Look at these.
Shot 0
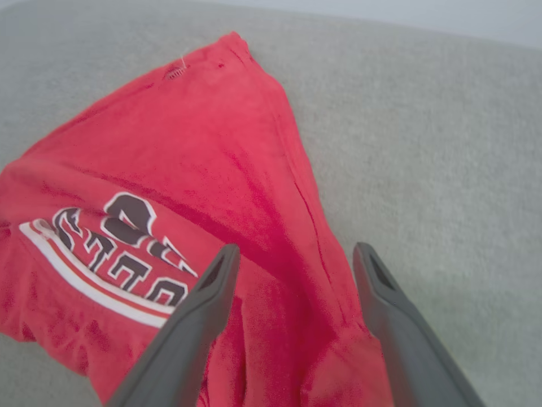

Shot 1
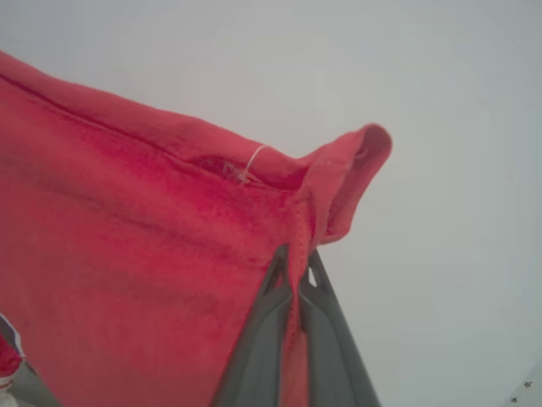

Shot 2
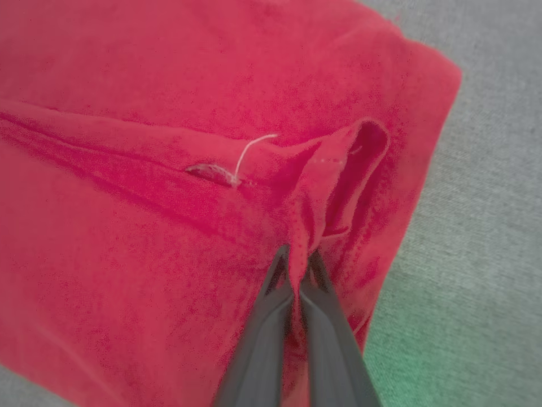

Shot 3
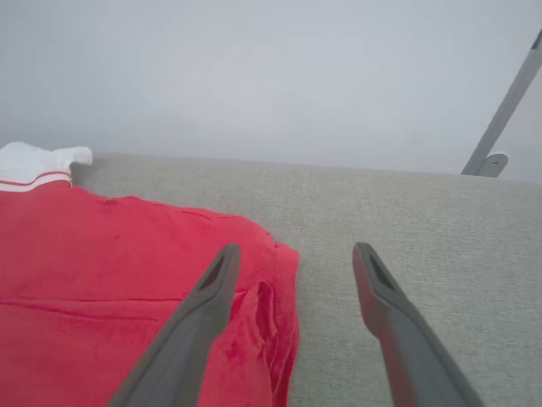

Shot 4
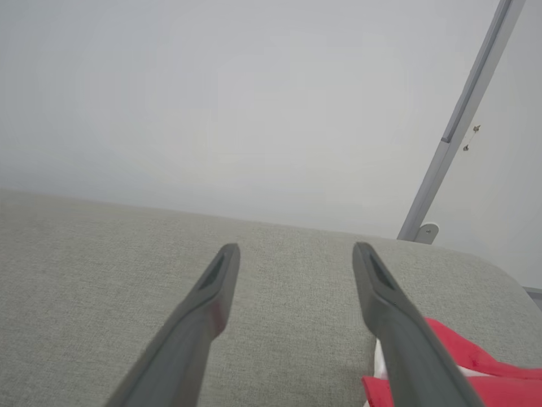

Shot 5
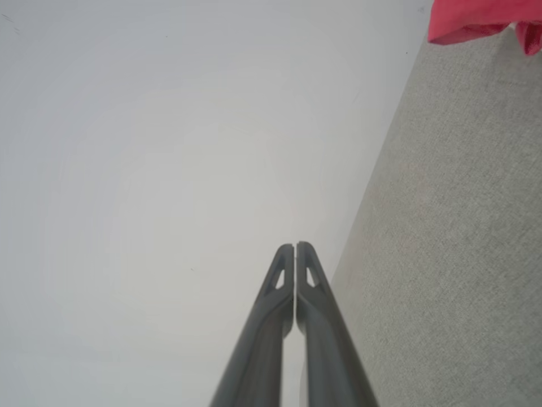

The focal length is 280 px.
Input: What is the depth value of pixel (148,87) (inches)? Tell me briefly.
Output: The camera is 19.6 inches from pixel (148,87).
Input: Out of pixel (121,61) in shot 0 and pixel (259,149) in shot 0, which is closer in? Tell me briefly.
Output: Closer: pixel (259,149) in shot 0
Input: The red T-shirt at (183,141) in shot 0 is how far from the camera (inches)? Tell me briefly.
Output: 9.0 inches or so.
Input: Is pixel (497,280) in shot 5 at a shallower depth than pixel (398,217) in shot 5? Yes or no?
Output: yes
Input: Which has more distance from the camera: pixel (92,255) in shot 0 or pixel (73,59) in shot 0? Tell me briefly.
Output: My answer is pixel (73,59) in shot 0.
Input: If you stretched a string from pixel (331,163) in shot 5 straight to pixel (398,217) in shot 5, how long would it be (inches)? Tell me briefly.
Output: About 11.9 inches.
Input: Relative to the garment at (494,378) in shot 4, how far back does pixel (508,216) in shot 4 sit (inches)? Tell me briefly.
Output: 15.5 inches, approximately.
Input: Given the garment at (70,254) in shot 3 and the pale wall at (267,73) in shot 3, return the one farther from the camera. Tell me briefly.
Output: That's the pale wall.
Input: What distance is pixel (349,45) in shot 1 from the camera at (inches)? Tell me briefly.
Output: That's 12.2 inches.
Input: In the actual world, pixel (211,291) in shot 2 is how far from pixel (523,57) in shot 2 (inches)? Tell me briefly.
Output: Roughly 7.5 inches.
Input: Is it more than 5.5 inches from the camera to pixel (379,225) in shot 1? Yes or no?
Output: yes
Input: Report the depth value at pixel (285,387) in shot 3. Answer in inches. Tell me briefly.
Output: Roughly 7.1 inches from the viewpoint.
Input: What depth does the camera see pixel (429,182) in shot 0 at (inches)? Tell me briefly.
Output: I'd say 7.4 inches.
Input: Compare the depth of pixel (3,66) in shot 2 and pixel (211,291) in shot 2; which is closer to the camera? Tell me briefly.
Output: Closer: pixel (211,291) in shot 2
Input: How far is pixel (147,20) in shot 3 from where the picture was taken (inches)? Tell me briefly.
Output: That's 15.1 inches.
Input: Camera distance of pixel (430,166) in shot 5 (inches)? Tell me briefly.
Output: Estimated at 9.4 inches.
